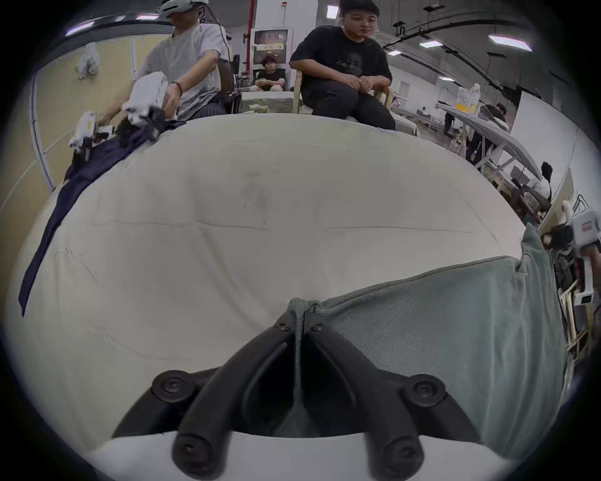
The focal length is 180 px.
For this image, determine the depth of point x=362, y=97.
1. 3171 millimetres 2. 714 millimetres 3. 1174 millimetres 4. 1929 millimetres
2

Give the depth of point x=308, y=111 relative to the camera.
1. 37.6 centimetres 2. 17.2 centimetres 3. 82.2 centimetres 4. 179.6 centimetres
3

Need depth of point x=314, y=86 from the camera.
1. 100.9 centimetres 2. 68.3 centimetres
2

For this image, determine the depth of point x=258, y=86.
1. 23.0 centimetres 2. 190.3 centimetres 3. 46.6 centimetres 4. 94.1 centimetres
2

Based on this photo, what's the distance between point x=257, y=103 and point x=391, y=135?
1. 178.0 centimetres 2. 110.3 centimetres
2

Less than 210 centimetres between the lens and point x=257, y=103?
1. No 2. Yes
2

